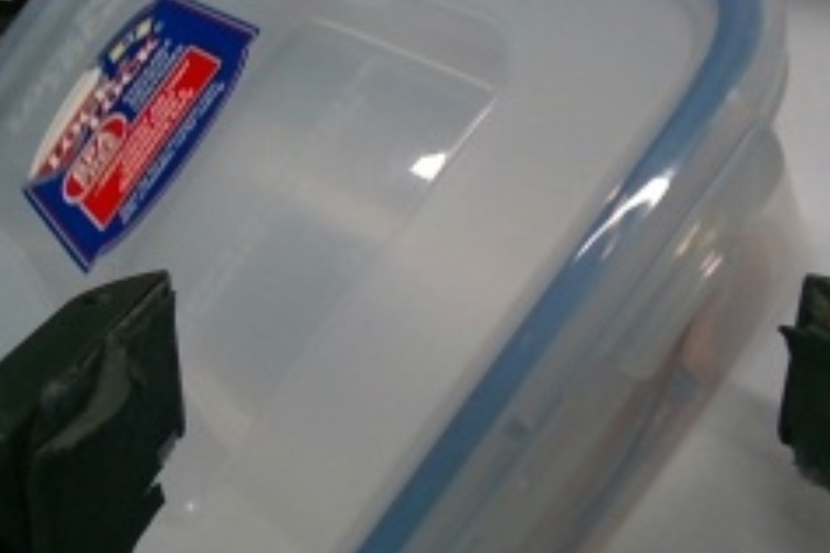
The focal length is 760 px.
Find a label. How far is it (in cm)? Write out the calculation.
Location: (131, 120)
Opposite edges: (58, 240), (205, 9)
Apparent size = sqrt((205 - 58)**2 + (240 - 9)**2) = 274 px
Physical size ~ 5.1 cm
Depth = focal length * physical size / apparent size = 760 * 5.1 / 274 = 14.1 cm
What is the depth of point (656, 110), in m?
0.084
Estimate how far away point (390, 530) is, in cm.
8.2
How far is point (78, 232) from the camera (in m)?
0.137
